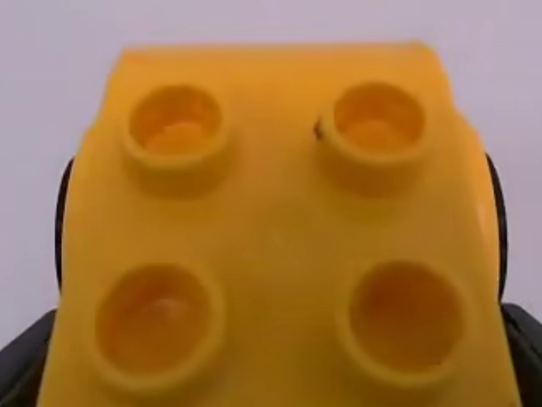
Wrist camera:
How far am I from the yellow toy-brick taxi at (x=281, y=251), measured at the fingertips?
about 3.9 cm
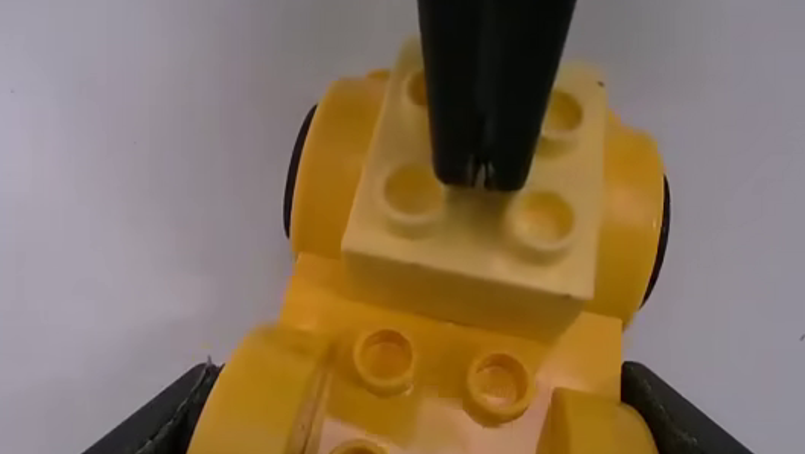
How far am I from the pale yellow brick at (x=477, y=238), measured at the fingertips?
about 3.8 cm
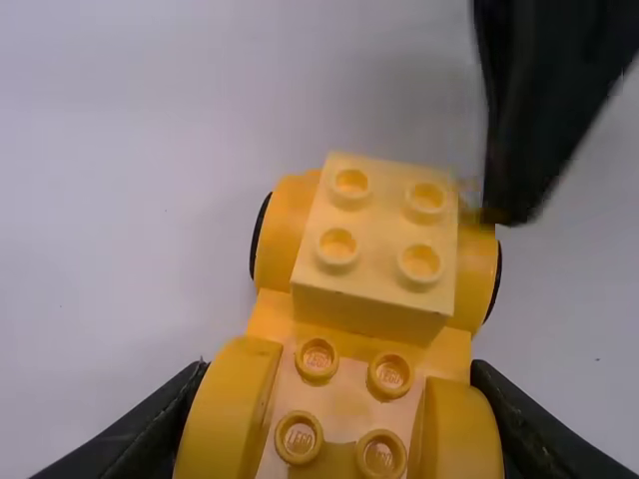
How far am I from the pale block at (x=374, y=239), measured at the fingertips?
about 4.1 cm
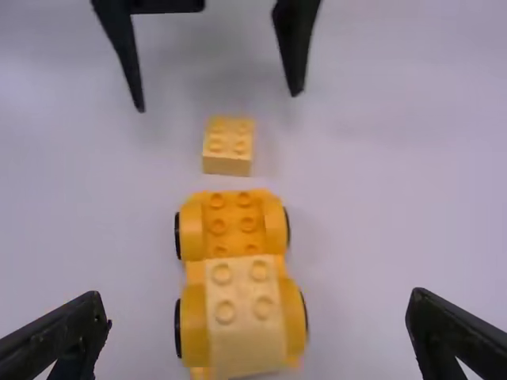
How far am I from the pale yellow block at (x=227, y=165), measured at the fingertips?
about 12.5 cm
